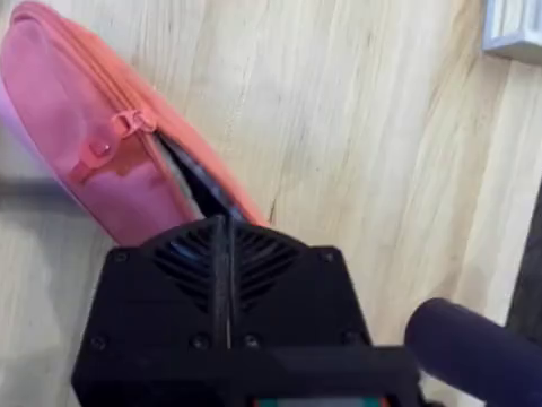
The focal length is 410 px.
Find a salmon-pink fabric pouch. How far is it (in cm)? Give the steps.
Location: (137, 165)
Endpoints: (66, 189), (160, 96)
Span in pixels = sqrt((160 - 66)^2 + (189 - 96)^2) = 132 px
Physical span ≈ 7.8 cm
Distance = focal length * physical span / span in pixels = 410 * 7.8 / 132 = 24.2 cm
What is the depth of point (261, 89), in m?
0.329
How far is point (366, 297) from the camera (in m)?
0.387
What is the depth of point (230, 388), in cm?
10.7
